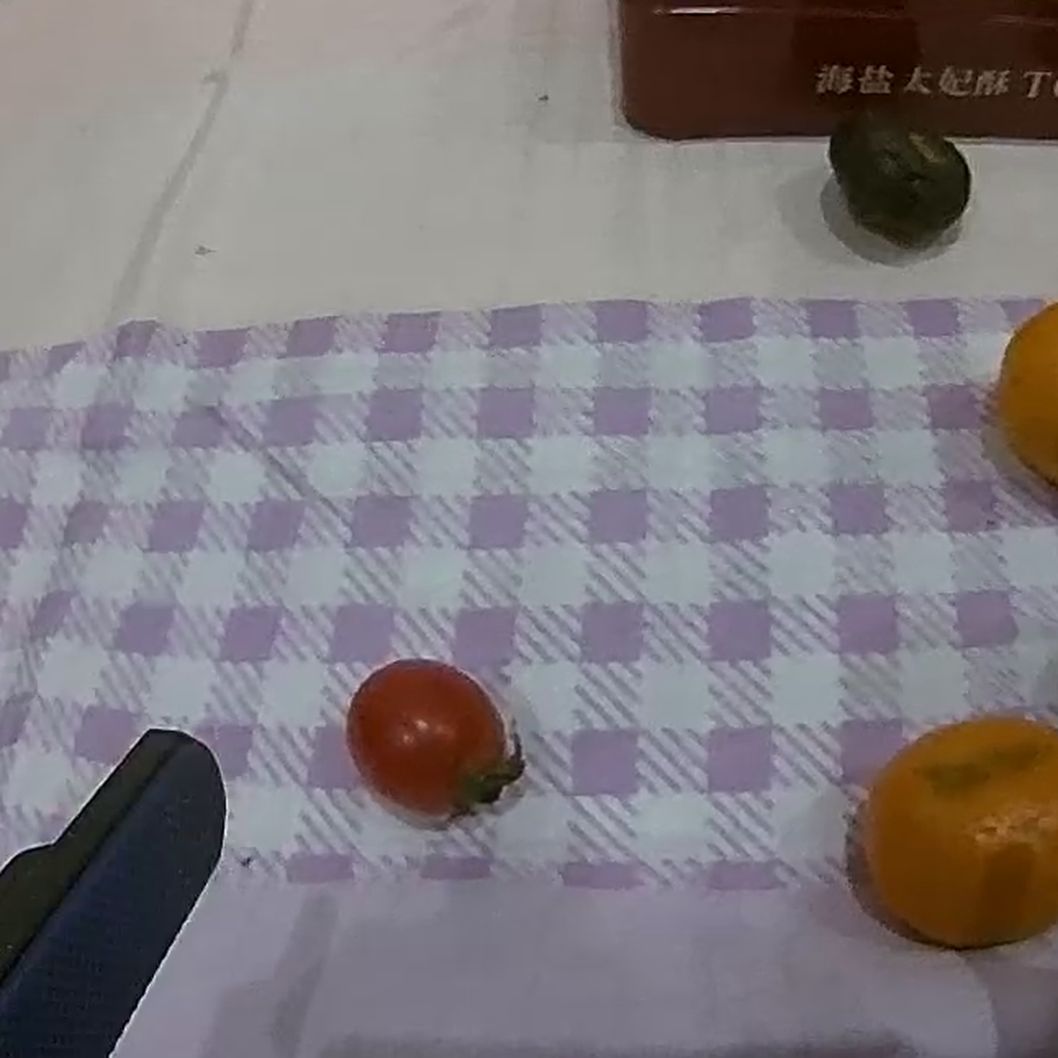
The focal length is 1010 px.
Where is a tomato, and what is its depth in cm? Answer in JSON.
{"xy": [429, 741], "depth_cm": 16.3}
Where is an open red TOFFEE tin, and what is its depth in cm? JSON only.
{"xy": [986, 81], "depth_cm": 26.0}
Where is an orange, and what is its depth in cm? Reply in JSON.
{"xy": [973, 827], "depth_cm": 14.0}
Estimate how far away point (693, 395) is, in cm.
22.8
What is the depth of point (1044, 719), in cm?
18.4
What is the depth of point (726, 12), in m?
0.243
